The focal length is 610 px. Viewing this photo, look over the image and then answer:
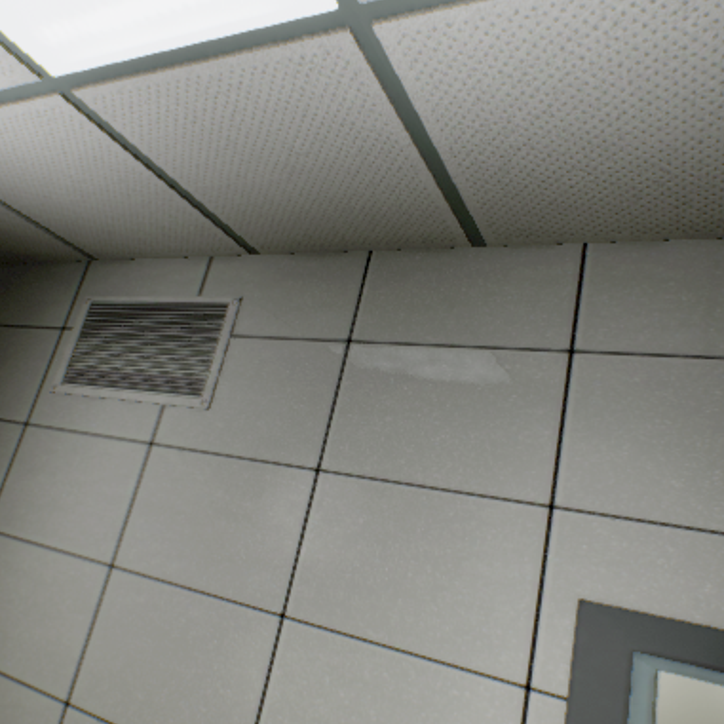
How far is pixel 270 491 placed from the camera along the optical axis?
220cm

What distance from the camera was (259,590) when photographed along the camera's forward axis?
208cm

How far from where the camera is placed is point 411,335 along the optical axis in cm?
217

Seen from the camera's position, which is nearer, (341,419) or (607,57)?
(607,57)

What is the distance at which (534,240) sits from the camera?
2018 mm

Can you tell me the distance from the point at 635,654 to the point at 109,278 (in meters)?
2.74

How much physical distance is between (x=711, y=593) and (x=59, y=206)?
2.72 metres

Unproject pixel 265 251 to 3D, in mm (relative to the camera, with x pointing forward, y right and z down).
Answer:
(2586, -399, -460)

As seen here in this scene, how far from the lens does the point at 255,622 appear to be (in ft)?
6.70

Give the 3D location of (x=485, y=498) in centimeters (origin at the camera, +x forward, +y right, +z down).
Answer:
(184, 38, 42)

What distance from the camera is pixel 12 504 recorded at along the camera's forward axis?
280cm

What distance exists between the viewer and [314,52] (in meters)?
1.47

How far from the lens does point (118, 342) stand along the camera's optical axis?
9.32ft

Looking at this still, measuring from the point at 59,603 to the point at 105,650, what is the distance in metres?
0.33

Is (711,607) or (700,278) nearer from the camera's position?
(711,607)

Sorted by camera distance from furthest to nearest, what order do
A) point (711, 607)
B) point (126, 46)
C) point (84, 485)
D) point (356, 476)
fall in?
point (84, 485)
point (356, 476)
point (126, 46)
point (711, 607)

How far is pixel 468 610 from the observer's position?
1.74 meters

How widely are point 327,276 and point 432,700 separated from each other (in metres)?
1.53

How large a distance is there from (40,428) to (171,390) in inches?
30.7

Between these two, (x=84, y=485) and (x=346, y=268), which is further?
(x=84, y=485)

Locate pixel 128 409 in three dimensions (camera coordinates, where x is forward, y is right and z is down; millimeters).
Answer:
(2681, -997, 206)

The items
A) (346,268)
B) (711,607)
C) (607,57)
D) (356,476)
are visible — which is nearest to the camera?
(607,57)

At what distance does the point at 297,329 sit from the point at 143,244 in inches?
35.9
